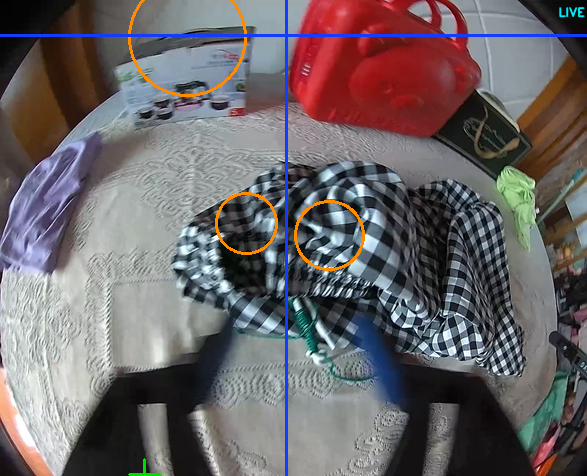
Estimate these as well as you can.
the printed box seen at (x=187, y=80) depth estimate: 216 millimetres
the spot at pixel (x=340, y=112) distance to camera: 295 millimetres
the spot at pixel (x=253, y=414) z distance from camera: 161 millimetres
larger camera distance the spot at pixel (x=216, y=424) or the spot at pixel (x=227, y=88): The spot at pixel (x=227, y=88)
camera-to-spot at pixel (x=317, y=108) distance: 288 millimetres
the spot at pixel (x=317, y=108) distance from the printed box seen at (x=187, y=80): 195 millimetres
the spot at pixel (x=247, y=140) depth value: 283 millimetres
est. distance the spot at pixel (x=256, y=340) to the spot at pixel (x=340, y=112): 328 millimetres
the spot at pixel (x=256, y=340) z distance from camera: 190 millimetres
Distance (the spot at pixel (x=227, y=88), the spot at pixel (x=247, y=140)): 89 millimetres
